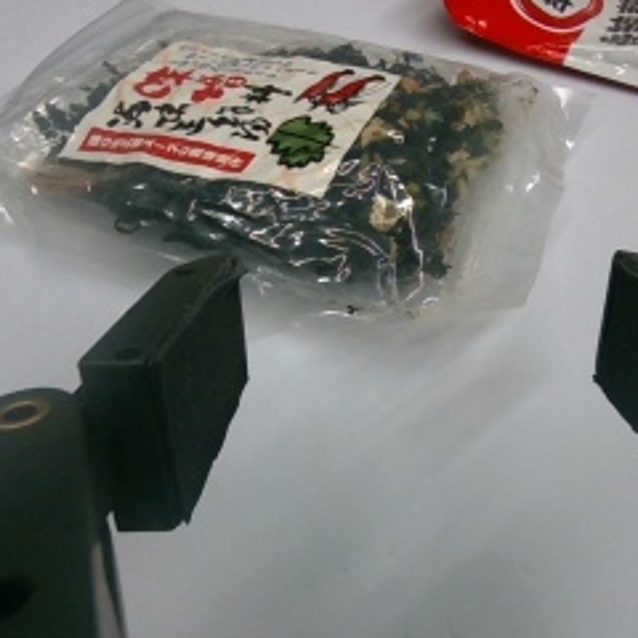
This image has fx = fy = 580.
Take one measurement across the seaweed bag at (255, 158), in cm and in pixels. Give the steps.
Real size ≈ 24.9 cm
Edges: (5, 106), (548, 220)
Size in the image = √((548 − 5)² + (220 − 106)²) = 555 px
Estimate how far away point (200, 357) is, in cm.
8.8
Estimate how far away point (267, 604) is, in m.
0.150
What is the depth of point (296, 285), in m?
0.201
